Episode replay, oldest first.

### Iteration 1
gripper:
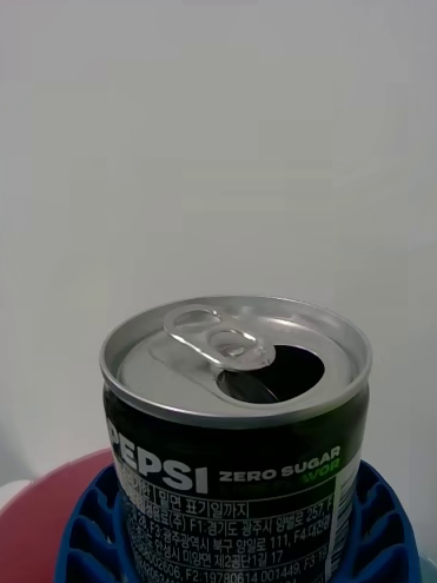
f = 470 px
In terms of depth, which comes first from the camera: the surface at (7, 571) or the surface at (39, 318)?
The surface at (7, 571) is closest.
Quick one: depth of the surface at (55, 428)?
Approximately 58.6 cm.

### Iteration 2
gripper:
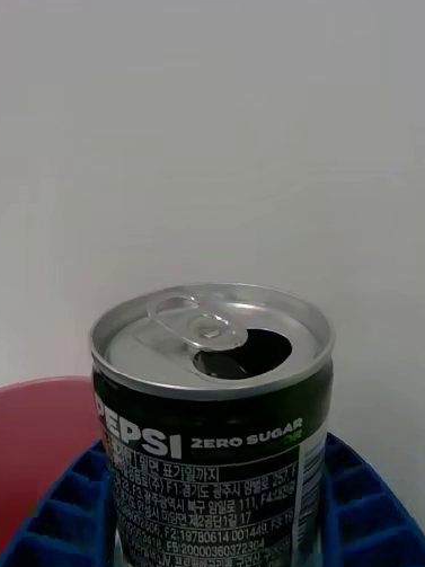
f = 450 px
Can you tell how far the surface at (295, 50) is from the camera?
Estimated at 17.2 cm.
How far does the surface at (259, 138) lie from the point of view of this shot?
Maybe 19.2 cm.

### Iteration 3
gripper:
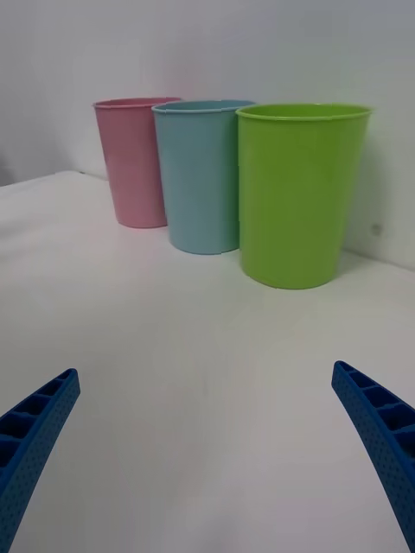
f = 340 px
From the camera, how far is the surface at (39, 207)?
Looks like 81.2 cm.
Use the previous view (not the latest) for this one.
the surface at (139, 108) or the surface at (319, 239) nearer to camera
the surface at (319, 239)
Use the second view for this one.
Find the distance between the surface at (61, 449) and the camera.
33.6 cm or so.
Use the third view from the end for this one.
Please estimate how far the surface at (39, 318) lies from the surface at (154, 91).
They're about 31.6 cm apart.
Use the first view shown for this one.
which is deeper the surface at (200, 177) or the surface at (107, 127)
I think the surface at (107, 127).
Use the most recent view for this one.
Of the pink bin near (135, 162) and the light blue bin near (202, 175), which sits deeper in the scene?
The pink bin is deeper.
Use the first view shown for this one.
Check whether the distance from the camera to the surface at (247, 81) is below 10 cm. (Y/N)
N
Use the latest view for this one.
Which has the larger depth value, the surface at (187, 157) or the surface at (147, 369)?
My answer is the surface at (187, 157).
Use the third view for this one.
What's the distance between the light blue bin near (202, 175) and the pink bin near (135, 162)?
roughly 16.8 cm
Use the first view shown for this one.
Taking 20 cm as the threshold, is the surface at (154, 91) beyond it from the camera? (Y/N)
Y
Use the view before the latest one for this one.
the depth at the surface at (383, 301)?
Looks like 18.6 cm.
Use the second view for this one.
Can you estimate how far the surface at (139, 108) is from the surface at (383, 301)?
Around 15.0 cm, point to point.
